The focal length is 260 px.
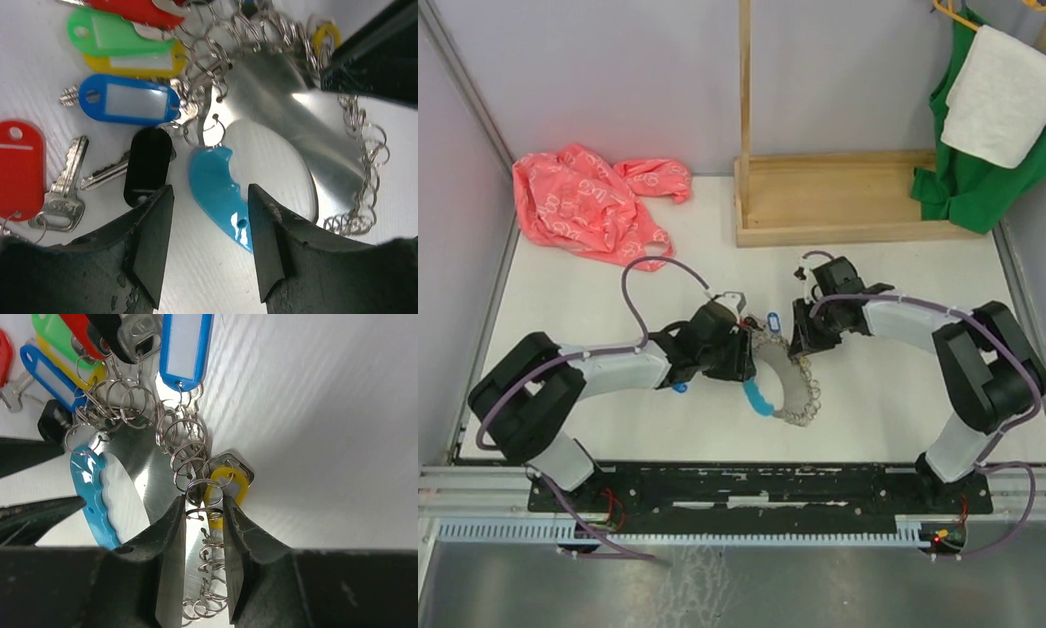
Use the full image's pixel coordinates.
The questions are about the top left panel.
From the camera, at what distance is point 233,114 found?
0.15 metres

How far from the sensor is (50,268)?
4.2 cm

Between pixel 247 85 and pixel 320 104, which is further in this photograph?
pixel 320 104

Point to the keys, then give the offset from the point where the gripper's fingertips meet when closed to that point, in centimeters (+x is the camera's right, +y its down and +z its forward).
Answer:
[127, 104], offset (-4.0, -4.5, -2.4)

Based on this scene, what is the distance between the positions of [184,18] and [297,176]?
12.6cm

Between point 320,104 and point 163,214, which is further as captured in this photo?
point 320,104

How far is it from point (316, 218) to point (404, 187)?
0.344ft

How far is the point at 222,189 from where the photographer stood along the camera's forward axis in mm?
157

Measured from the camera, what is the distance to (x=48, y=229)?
130mm

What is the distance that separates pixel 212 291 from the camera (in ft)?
0.60

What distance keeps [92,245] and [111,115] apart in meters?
0.07

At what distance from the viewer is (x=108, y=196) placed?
138 mm

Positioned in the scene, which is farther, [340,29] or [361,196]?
[361,196]

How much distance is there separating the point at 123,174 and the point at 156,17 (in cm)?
8.1

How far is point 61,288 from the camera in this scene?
0.148ft

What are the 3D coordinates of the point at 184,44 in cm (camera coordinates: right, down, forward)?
(-1.5, -5.9, 13.3)

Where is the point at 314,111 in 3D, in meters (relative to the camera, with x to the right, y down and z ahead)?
(0.070, -0.031, 0.175)

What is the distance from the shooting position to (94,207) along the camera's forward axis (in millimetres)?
137
